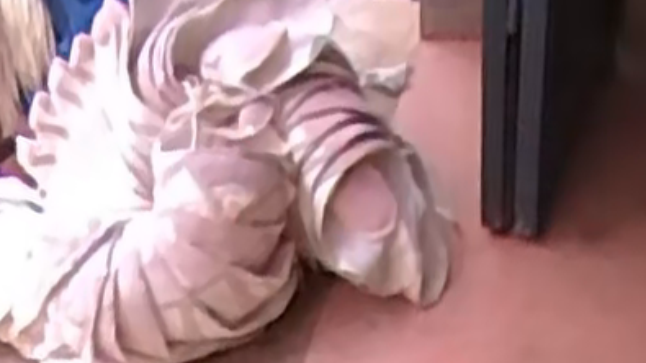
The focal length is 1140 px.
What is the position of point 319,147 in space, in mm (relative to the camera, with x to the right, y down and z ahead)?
(-4, -43, 1444)

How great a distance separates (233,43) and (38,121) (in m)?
0.279

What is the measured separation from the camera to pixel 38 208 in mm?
1546

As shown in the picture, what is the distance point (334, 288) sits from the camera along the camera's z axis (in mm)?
1536

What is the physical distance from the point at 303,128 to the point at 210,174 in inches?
7.40

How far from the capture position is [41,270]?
136.9 cm

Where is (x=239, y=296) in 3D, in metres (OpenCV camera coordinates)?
(-0.101, 0.140, 1.384)

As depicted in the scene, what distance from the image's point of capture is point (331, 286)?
153.4 centimetres

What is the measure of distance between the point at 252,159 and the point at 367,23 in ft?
3.914

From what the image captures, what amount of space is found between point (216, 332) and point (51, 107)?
0.381 meters

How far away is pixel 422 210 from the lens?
153.8 cm

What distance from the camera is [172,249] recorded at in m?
1.327

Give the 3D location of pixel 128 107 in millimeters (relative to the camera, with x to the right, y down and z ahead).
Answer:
(-251, -96, 1466)

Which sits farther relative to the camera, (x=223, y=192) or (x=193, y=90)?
(x=193, y=90)

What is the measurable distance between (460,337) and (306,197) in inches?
10.70

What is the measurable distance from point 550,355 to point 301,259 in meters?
0.354

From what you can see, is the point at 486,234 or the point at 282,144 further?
the point at 486,234

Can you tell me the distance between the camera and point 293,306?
153.3 cm

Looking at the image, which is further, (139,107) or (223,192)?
(139,107)

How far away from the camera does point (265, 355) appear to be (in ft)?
4.800

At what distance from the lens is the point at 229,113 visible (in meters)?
1.466
